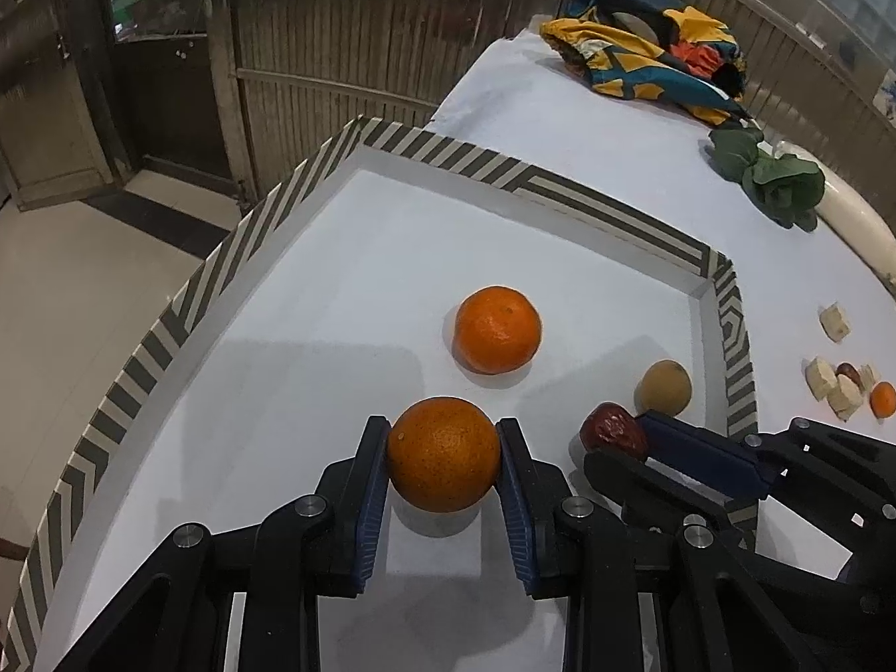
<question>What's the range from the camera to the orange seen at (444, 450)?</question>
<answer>Around 3.9 inches.</answer>
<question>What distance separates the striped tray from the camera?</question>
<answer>I'd estimate 8.1 inches.</answer>
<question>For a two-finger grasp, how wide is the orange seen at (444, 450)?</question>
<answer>About 1.2 inches.</answer>
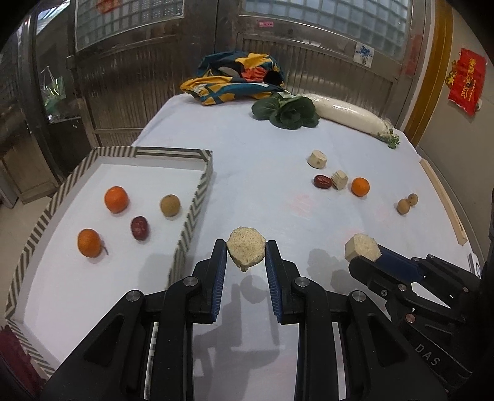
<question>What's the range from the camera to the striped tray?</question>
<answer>Around 10.3 inches.</answer>
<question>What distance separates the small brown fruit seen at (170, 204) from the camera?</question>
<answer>I'd estimate 8.1 inches.</answer>
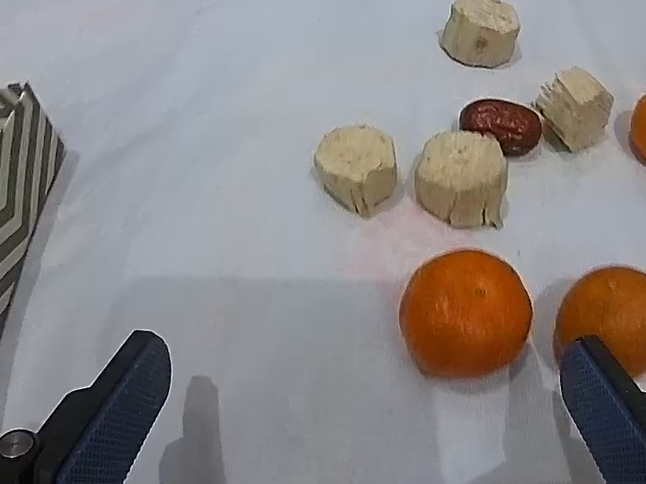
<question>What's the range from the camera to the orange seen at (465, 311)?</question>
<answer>Around 4.6 inches.</answer>
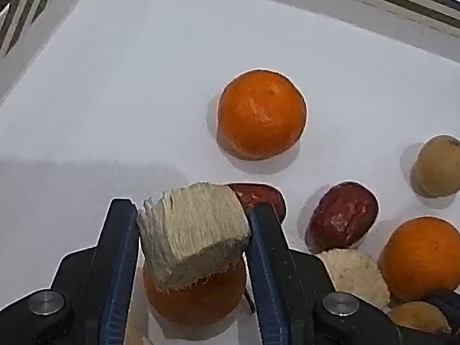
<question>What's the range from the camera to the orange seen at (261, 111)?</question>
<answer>Around 6.6 inches.</answer>
